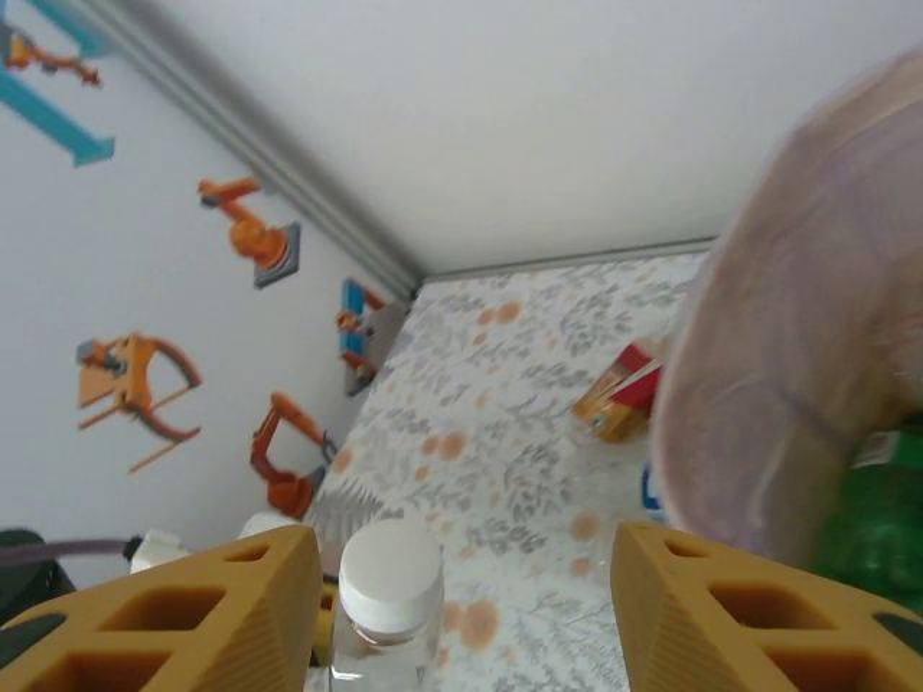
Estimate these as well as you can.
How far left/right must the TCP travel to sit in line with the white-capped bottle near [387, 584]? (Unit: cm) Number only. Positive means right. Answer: -2.9
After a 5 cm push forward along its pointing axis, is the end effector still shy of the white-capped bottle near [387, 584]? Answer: Yes
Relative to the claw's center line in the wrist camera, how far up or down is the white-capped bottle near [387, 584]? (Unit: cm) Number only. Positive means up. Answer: -10.5
